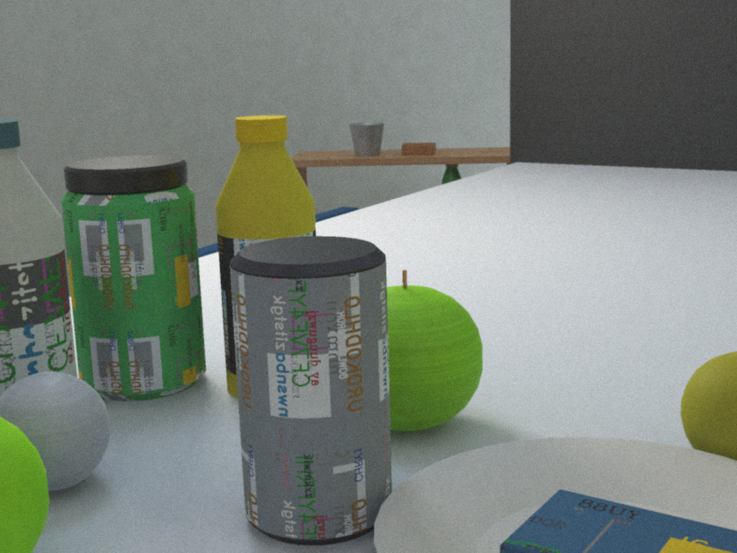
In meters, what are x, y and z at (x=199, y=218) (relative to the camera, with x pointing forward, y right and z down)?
(4.387, -0.730, -0.250)

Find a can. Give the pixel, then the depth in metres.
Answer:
[312, 386], 0.409 metres

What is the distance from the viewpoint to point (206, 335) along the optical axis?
0.739 metres

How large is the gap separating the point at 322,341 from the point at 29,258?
19.4cm

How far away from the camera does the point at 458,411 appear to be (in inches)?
21.13

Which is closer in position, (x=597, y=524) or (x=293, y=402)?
(x=597, y=524)

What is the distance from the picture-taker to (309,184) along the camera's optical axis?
187.45 inches

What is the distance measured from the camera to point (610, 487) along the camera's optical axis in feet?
1.508

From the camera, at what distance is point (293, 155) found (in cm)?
467.0

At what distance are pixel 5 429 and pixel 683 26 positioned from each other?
1323 mm

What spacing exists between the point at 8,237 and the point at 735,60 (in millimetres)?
1225

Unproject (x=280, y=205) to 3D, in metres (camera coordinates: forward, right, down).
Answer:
(0.576, -0.050, -0.040)

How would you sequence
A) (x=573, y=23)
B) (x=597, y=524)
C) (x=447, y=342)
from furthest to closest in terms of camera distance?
(x=573, y=23) > (x=447, y=342) > (x=597, y=524)

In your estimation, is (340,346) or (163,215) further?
(163,215)

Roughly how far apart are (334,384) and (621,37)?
126.5 centimetres

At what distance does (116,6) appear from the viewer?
3983 millimetres

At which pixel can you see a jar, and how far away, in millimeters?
(134, 276), 586 millimeters

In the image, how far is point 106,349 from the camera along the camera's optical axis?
0.597 m

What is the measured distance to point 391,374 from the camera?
0.512 m
